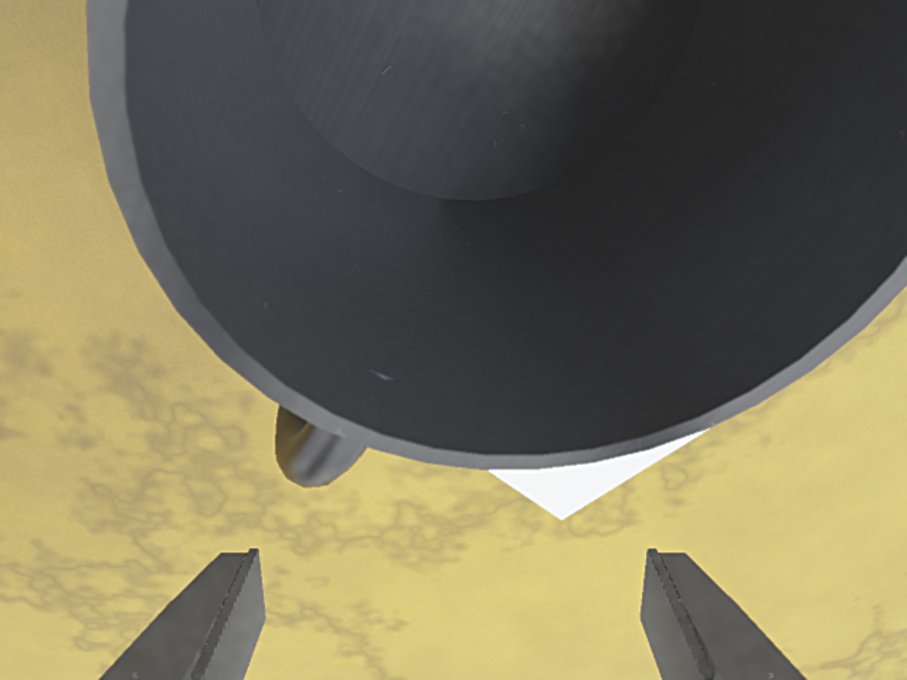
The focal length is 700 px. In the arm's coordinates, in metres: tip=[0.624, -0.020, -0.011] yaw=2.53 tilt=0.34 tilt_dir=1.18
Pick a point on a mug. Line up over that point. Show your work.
Mug: pixel (509, 208)
Where the gripper would land: (431, 343)
Error right in the picture ≈ 0.016 m
Error up in the picture ≈ 0.044 m
Picture right, in the arm's axes = (cos(yaw), sin(yaw)) = (cos(2.53), sin(2.53)) = (-0.819, 0.574)
Picture up, in the arm's axes = (-sin(yaw), cos(yaw)) = (-0.574, -0.819)
Move = error right · picture right + error up · picture up = 0.016 · (-0.819, 0.574) + 0.044 · (-0.574, -0.819) = (-0.038, -0.027) m
Goal = tip + move = (0.624, -0.020) + (-0.038, -0.027) = (0.586, -0.047) m
Length of the move = √((-0.038)² + (-0.027)²) = 0.047 m
Lined up to begin with (within 0.02 m)? 0.047 ≥ 0.02, so no
